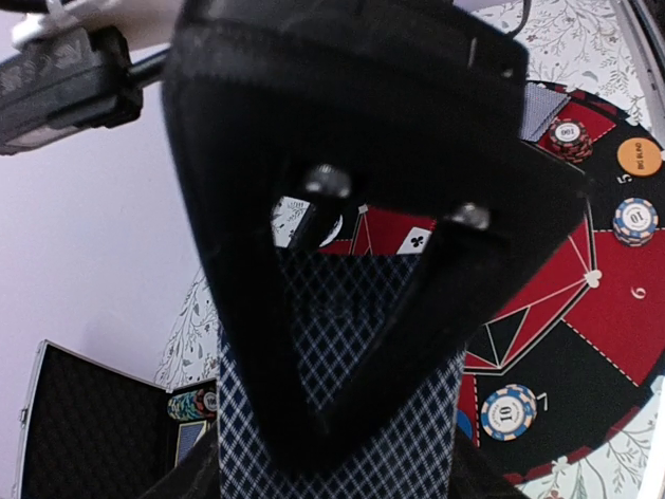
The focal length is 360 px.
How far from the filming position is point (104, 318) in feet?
1.726

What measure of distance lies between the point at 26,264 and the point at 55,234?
0.230 ft

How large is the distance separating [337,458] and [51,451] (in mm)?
439

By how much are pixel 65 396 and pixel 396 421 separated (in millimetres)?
456

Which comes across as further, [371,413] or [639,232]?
[639,232]

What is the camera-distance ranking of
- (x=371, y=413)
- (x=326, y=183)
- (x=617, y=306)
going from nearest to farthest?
1. (x=326, y=183)
2. (x=371, y=413)
3. (x=617, y=306)

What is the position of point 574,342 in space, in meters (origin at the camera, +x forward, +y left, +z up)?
(0.237, -0.193, -0.074)

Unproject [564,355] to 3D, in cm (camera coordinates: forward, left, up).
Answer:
(23.8, -18.4, -8.5)

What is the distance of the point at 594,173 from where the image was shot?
0.931 feet

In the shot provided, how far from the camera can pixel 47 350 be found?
1.092 ft

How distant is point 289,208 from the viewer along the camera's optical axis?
567 mm

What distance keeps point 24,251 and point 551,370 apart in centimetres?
68.7

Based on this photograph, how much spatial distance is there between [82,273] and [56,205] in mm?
120

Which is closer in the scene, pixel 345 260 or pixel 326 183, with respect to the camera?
pixel 326 183

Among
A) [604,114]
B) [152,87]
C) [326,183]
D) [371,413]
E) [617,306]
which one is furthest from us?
[152,87]

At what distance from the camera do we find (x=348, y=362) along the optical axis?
0.071 m

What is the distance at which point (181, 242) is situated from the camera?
0.637 metres

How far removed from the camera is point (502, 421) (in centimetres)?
22.8

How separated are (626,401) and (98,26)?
0.350 meters

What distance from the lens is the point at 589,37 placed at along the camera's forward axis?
0.353 m

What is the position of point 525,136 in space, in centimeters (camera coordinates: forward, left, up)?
(35.0, -21.6, 12.5)

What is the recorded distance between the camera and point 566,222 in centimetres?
4.7

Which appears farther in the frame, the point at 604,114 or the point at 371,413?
the point at 604,114
